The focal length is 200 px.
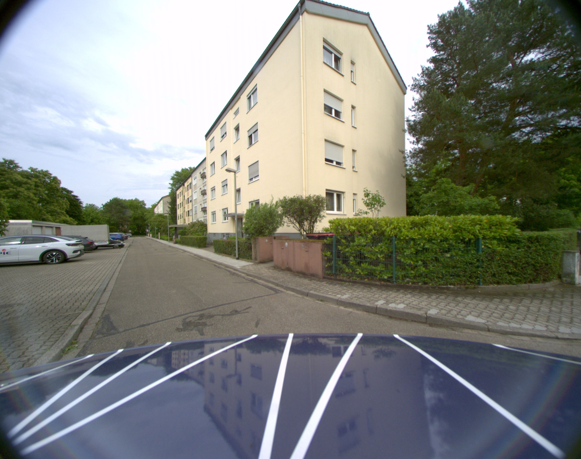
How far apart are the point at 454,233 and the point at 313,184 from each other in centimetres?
702

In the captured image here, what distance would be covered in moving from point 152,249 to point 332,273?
20.7 meters

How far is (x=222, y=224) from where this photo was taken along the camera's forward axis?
68.9 ft

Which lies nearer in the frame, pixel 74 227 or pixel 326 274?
pixel 326 274

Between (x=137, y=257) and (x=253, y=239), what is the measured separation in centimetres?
974

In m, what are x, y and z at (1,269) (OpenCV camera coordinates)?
(-14.50, 1.89, 10.18)

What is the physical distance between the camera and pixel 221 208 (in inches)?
826

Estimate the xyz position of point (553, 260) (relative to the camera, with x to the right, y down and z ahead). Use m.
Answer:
(5.64, 0.61, 4.39)

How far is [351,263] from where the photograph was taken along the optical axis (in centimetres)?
631

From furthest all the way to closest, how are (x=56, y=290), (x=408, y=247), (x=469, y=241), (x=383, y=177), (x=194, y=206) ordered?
(x=194, y=206) > (x=383, y=177) > (x=56, y=290) > (x=408, y=247) > (x=469, y=241)

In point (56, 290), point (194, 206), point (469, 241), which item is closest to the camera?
point (469, 241)

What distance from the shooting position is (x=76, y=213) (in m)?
43.6

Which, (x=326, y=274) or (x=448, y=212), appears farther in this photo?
(x=448, y=212)

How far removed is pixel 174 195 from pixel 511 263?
69.6 meters

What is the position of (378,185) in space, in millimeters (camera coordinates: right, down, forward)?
(6071, -3285, 14344)

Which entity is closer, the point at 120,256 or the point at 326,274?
the point at 326,274

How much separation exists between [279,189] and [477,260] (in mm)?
9866

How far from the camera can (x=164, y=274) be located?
7960 mm

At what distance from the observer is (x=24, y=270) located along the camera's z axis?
32.6 ft

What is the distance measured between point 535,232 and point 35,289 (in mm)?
22338

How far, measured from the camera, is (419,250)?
15.3 feet

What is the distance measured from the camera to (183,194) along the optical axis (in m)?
48.0

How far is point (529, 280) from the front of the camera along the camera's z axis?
431 cm
